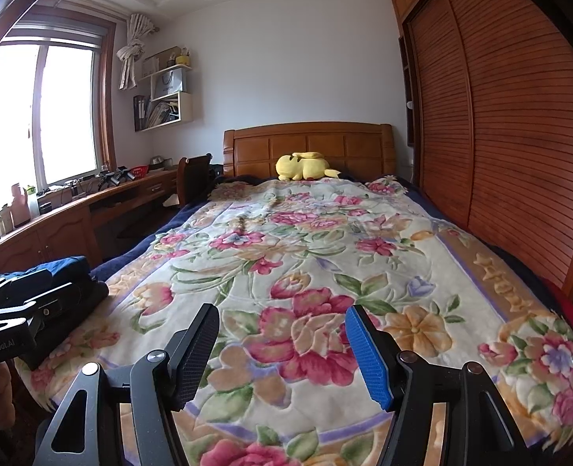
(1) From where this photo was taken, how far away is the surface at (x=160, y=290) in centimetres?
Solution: 56.5
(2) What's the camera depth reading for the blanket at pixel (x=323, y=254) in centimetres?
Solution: 72.1
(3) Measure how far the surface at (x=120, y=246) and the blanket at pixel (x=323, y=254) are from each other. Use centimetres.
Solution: 136.5
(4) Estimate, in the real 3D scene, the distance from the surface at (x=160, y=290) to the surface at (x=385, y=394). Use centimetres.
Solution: 62.7
